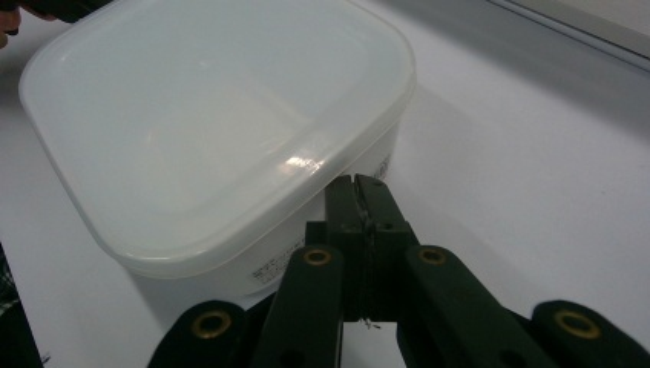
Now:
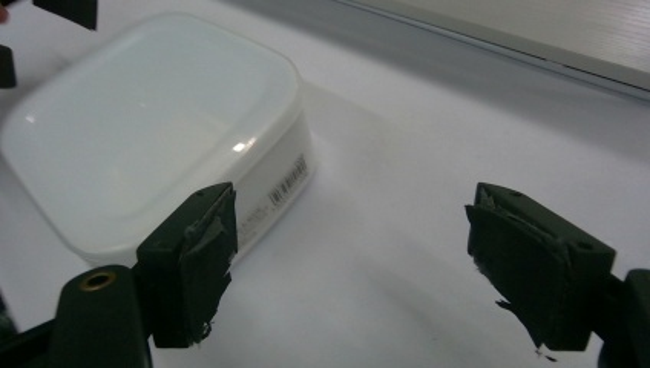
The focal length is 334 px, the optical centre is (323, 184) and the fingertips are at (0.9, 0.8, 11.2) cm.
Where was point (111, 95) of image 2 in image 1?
[165, 47]
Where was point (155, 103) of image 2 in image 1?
[221, 67]
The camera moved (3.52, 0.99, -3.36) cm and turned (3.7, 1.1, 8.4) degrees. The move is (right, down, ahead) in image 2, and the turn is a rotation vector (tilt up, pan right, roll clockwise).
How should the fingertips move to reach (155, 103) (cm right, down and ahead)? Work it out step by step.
Match in image 1: (221, 67)
Lens distortion: small
With the camera's turn undone = (221, 67) rotated by (-3.7, -1.1, -8.4) degrees = (202, 106)
Parallax in x = 202 - 155 = 47 px
Pixels from centre = 202 - 323 = -121 px
Depth = (focal length * move right - pixels from centre * move ahead) / parallax = (334 * 3.52 - (-121) * (-3.36)) / 47 = (1175.68 - 406.56) / 47 = 769.12 / 47 = 16.4 cm
Right of the camera = (x - centre x) * depth / focal length = (155 - 323) * 16.4 / 334 = -8.2 cm
Down from the camera = (y - centre y) * depth / focal length = (103 - 184) * 16.4 / 334 = -4.0 cm
Offset = (right, down, depth) - fingertips = (-8.2, -4.0, 16.4) - (0.9, 0.8, 11.2) = (-9.1, -4.8, 5.2) cm
Between the fingers? no
